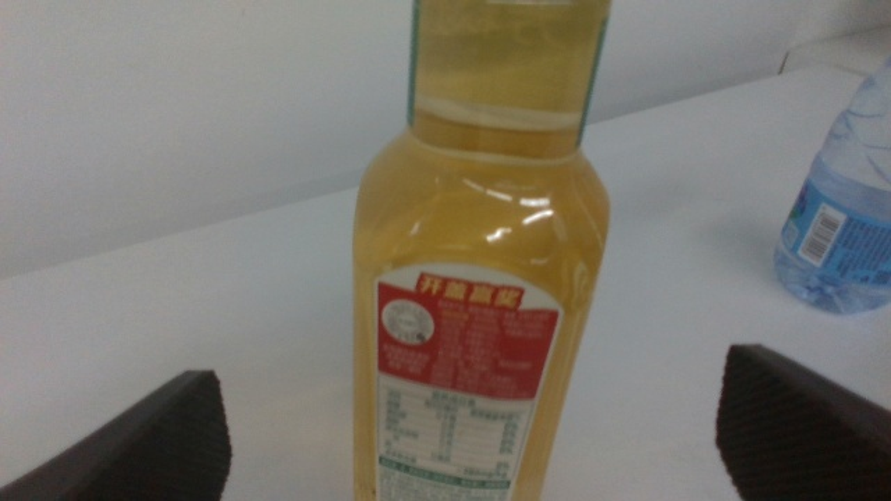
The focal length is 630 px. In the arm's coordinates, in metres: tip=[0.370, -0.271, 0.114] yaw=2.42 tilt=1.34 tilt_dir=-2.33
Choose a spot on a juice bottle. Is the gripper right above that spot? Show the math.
Juice bottle: pixel (479, 279)
Where the gripper would land: below the image
Offset right in the image ≈ 0.001 m
Offset up in the image ≈ 0.025 m
Image right, in the arm's axes = (cos(yaw), sin(yaw)) = (cos(2.42), sin(2.42)) = (-0.751, 0.661)
Image up, in the arm's axes = (-sin(yaw), cos(yaw)) = (-0.661, -0.751)
Move = offset right × image right + offset up × image up = 0.001 × (-0.751, 0.661) + 0.025 × (-0.661, -0.751) = (-0.017, -0.018) m
Goal = tip + move = (0.370, -0.271) + (-0.017, -0.018) = (0.353, -0.289) m
Distance to move = √((-0.017)² + (-0.018)²) = 0.025 m
Lined up (within 0.02 m)? 0.025 ≥ 0.02, so no
